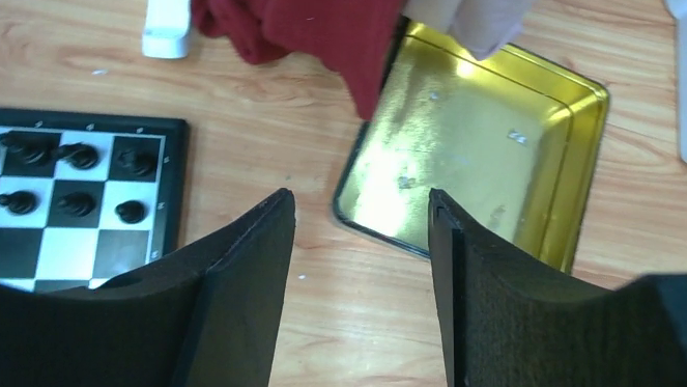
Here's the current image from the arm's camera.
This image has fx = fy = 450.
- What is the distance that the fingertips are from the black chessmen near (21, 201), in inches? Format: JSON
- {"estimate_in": 10}
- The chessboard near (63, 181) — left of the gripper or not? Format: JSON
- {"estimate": true}
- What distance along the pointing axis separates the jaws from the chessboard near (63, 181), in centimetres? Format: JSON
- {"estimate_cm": 9}
